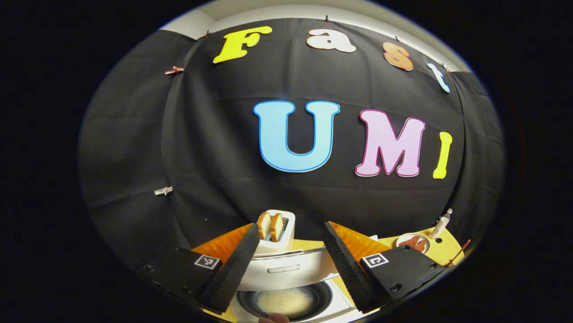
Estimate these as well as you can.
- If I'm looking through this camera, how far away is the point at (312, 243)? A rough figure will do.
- I'd say 576 mm.
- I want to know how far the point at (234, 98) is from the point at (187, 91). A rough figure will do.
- Close to 305 mm.
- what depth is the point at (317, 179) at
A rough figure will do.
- It's about 540 mm away.
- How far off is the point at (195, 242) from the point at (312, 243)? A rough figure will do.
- I get 717 mm.
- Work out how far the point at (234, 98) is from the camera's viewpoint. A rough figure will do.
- 501 mm, roughly.
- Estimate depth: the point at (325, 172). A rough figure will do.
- Approximately 529 mm.
